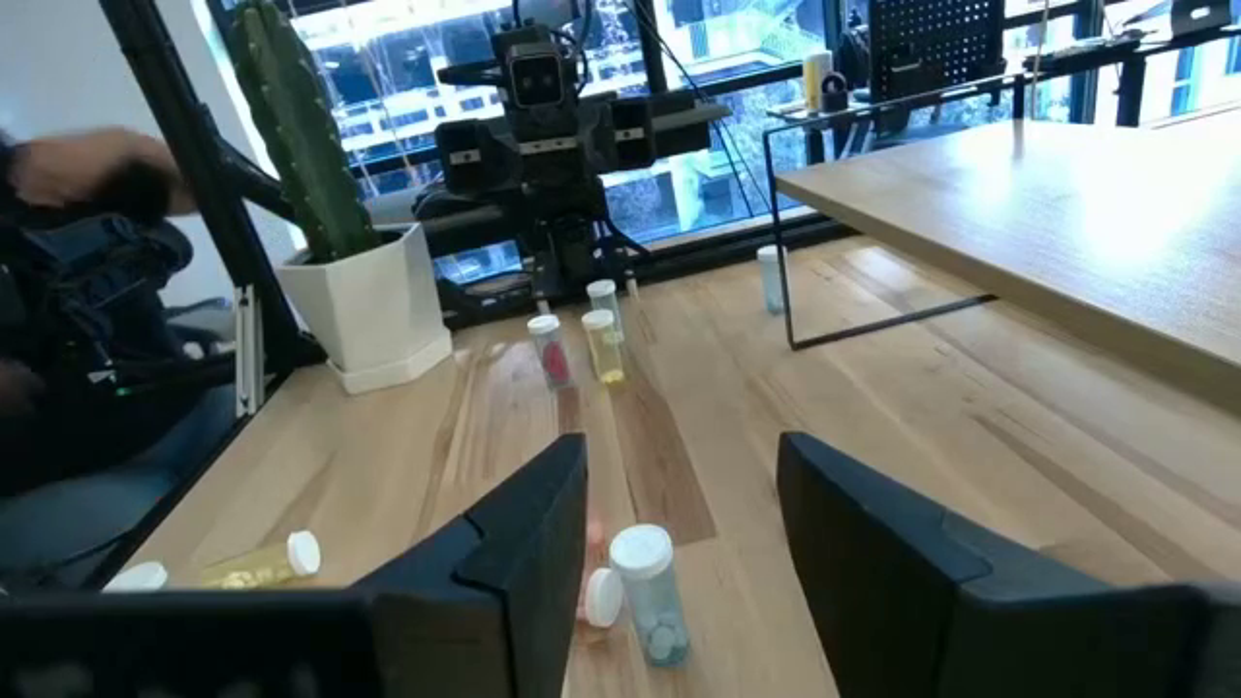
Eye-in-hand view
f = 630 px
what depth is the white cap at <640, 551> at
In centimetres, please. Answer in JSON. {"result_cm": 26.1}
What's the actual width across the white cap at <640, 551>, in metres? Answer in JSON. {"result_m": 0.026}
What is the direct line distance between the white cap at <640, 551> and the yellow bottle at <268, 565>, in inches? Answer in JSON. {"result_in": 10.9}
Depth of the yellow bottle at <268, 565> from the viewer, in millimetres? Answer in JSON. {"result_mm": 396}
